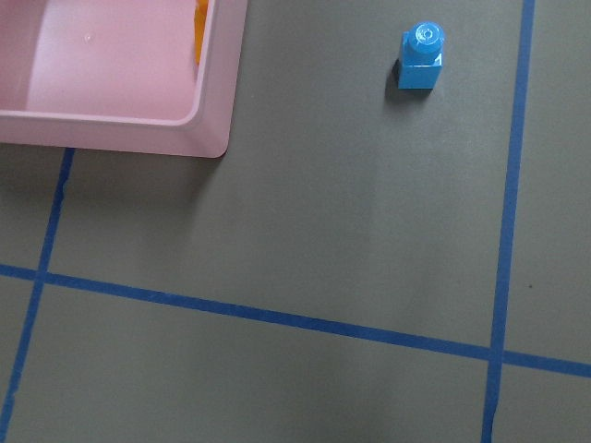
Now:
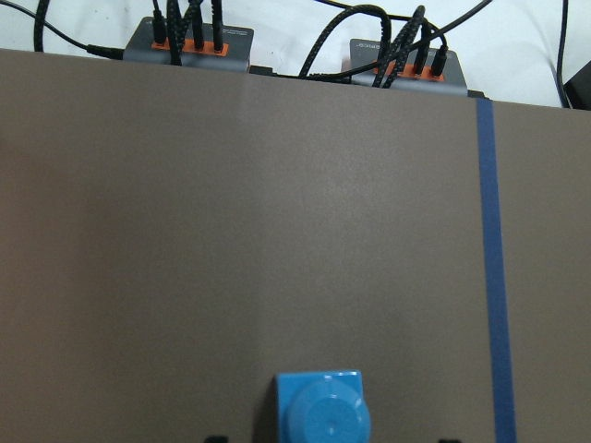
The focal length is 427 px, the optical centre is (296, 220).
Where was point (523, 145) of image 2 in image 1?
out of view
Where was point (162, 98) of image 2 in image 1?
out of view
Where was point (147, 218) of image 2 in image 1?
out of view
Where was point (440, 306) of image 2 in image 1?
[491, 27]
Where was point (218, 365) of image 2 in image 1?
[368, 51]
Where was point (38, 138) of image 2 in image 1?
out of view
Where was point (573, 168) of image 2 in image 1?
out of view
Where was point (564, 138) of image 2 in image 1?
out of view
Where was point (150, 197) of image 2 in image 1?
out of view
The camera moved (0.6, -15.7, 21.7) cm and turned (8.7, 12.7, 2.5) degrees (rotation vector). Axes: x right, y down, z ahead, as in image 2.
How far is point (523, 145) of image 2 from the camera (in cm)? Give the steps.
In image 1: out of view, so can't triangulate
Depth ≈ 24.4 cm
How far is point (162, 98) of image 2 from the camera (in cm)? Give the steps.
In image 1: out of view, so can't triangulate
Depth ≈ 23.2 cm
